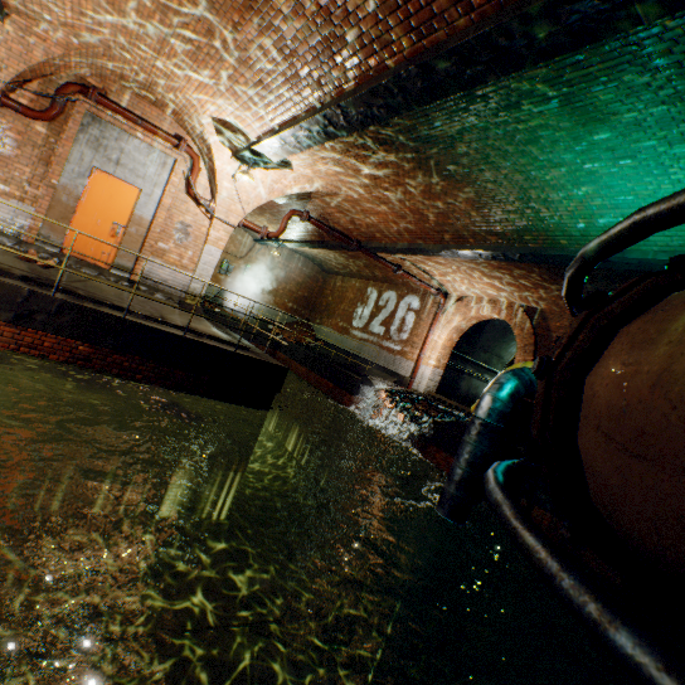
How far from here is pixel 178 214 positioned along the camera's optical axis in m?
10.3

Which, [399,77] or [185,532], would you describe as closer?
[399,77]

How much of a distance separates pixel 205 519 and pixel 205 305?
40.4 feet

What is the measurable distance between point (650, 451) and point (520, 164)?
6.35 m

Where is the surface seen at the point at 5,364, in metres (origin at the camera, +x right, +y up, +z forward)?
(-6.19, -0.40, 7.31)

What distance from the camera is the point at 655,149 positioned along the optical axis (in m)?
4.89

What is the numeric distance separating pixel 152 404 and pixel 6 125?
6.56m

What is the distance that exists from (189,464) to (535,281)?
10.5m

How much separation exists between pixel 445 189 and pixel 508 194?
1.28 metres

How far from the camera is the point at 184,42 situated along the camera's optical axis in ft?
20.9

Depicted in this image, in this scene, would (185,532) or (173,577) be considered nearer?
(173,577)

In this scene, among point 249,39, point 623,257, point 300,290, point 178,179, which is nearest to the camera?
point 249,39

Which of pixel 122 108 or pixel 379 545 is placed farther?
pixel 379 545

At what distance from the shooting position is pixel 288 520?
13.4 m

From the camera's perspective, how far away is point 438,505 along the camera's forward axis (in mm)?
7885

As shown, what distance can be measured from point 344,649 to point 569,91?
1092 centimetres

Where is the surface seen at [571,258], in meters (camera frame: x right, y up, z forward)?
(4.40, 1.62, 7.82)

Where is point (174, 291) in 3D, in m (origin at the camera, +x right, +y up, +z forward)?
(-4.50, 1.37, 10.68)

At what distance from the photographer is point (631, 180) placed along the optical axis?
560cm

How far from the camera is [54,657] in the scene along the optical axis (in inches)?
254

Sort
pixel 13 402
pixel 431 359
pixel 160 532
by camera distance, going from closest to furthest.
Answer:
pixel 13 402
pixel 160 532
pixel 431 359

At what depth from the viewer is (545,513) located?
9.18 meters

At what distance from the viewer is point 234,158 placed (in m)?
9.47
